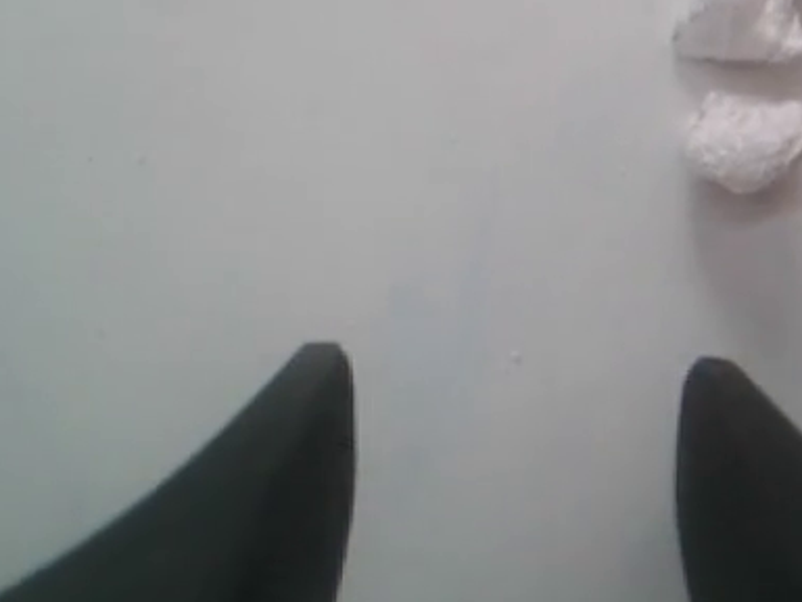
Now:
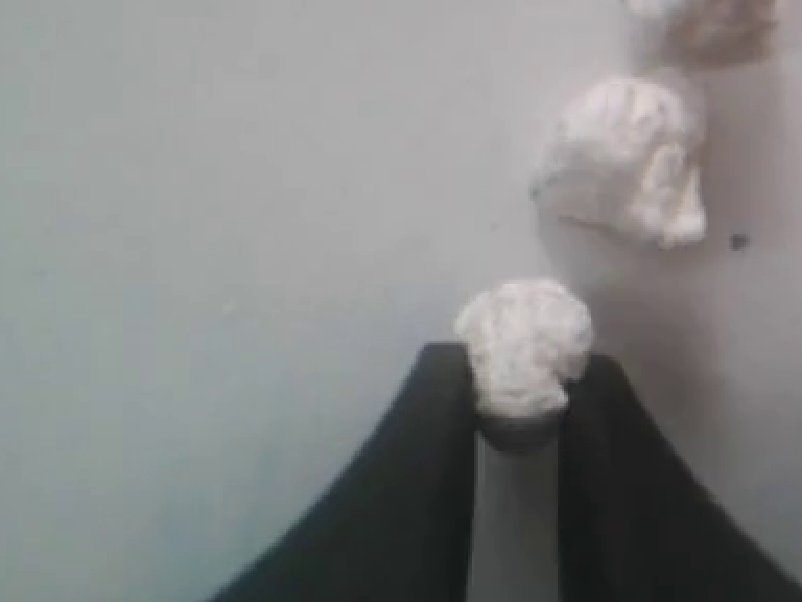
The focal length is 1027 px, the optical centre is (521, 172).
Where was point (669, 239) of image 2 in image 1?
[783, 50]
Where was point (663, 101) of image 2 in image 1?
out of view
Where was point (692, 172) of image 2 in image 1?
[795, 11]
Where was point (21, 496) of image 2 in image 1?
[291, 280]
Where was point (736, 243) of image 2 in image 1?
out of view
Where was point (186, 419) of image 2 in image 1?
[418, 216]
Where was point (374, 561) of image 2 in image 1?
on the gripper
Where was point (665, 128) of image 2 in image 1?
out of view
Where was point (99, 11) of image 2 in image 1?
out of view
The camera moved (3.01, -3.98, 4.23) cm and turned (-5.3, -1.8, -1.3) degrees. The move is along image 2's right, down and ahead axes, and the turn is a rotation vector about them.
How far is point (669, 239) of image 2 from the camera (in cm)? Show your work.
In image 1: (783, 50)
Lens distortion: small
Corrected for the turn = (783, 50) rotated by (5.3, 1.8, 1.3) degrees = (826, -43)
Disparity in y = -43 - 239 = -282 px
Pixels from centre = -43 - 172 = -215 px
Depth = (focal length * move down - pixels from centre * move ahead) / disparity = (1027 * (-3.98) - (-215) * 4.23) / (-282) = (-4087.46 - (-909.45)) / (-282) = -3178.01 / (-282) = 11.3 cm
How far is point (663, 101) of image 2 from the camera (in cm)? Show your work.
In image 1: out of view, so can't triangulate
Estimated depth ~ 11.3 cm
